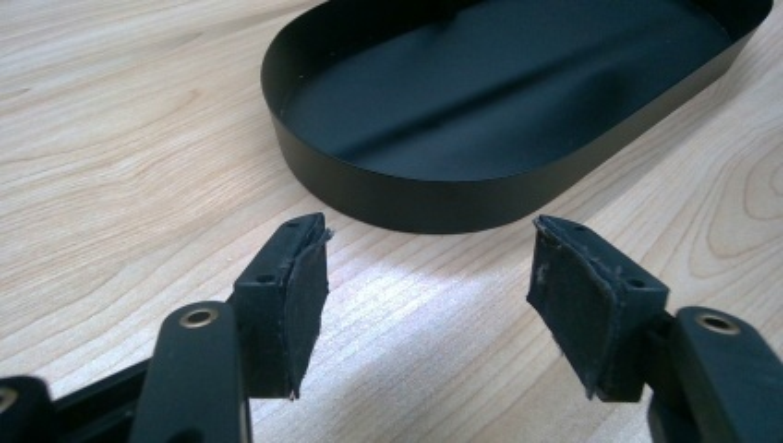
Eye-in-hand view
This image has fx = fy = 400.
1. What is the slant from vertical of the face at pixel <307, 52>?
7 degrees
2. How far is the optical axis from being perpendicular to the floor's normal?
53 degrees
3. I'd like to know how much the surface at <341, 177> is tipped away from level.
89 degrees
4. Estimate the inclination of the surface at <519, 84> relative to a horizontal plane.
0 degrees
